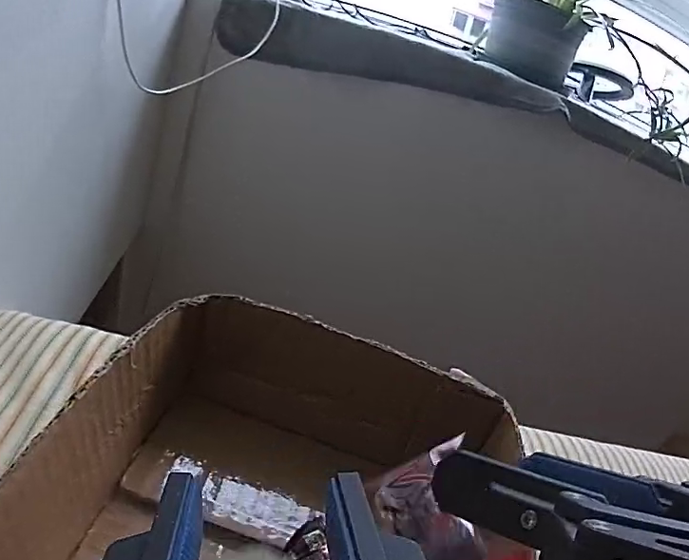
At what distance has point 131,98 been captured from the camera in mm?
521

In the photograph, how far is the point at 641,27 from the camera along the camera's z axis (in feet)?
4.499

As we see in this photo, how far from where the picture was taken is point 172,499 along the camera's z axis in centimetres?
10.3

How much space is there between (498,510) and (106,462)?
155mm

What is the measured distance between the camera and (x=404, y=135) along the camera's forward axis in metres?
0.706

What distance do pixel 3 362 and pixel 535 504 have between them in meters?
0.267

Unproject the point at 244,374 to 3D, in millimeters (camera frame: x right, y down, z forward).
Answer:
(-50, 48, 291)

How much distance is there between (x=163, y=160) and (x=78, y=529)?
1.927ft

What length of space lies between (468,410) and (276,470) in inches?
3.84

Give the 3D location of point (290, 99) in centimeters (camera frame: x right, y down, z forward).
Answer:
(-6.1, -21.9, 68.4)

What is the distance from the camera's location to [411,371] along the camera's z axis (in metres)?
0.277

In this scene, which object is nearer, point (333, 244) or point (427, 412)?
point (427, 412)

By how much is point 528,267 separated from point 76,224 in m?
0.581

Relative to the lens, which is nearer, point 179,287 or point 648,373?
point 179,287

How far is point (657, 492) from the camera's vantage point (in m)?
0.167

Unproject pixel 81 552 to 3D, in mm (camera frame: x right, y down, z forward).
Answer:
(-101, 106, 193)

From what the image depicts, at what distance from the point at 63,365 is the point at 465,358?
65.3 centimetres

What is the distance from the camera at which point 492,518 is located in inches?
5.80

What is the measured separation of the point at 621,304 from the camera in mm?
818

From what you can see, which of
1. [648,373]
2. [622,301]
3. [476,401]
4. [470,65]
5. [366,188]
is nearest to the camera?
[476,401]

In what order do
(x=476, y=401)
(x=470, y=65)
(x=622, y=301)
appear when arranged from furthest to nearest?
(x=622, y=301) → (x=470, y=65) → (x=476, y=401)

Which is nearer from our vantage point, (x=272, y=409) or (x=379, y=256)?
(x=272, y=409)

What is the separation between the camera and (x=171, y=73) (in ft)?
2.153
